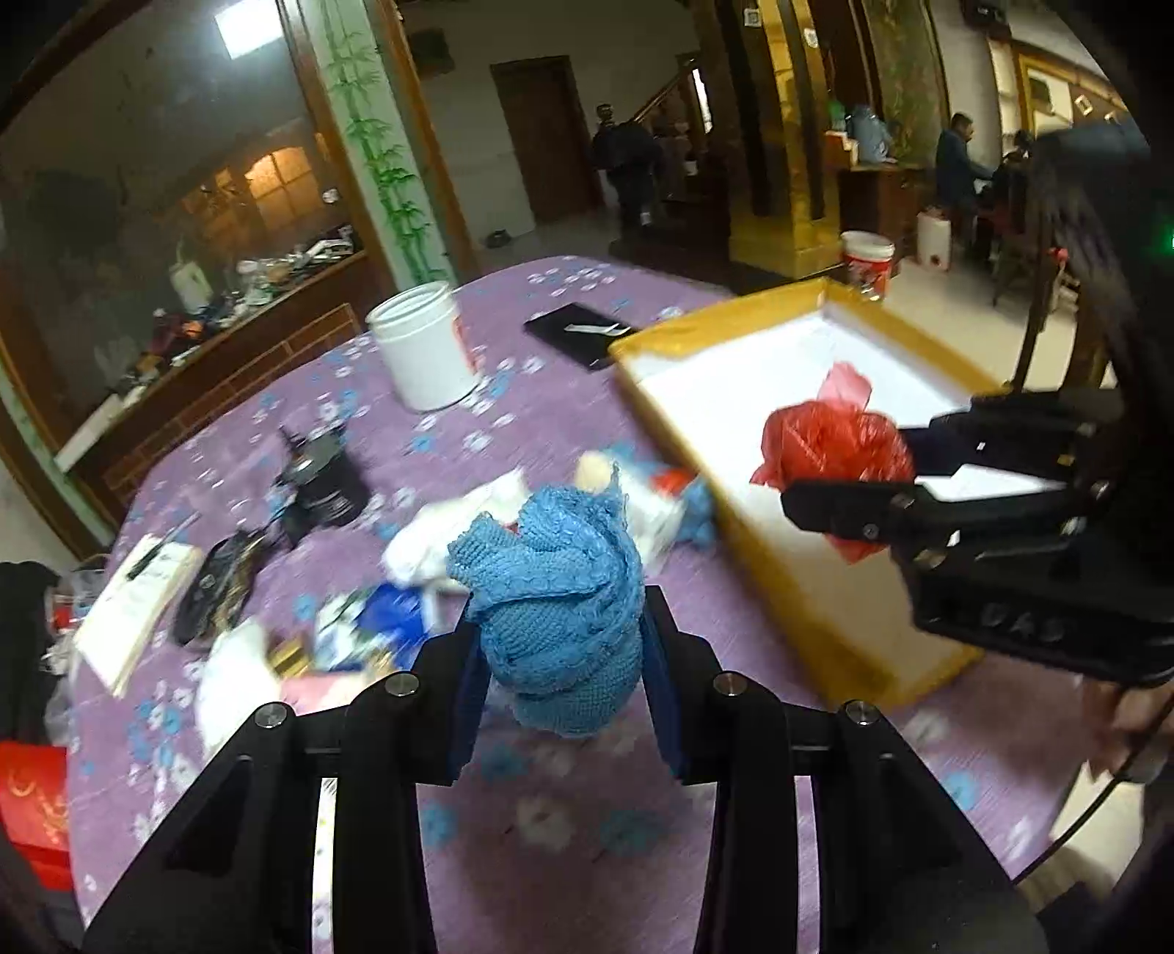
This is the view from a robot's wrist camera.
How wide do my fingers need to spread to hold the bunched blue knit cloth?
Looks like 3.8 cm.
Check which of the white tub and the flat black case is farther from the camera.
My answer is the flat black case.
What is the depth value of the desk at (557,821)?
15.0 cm from the camera.
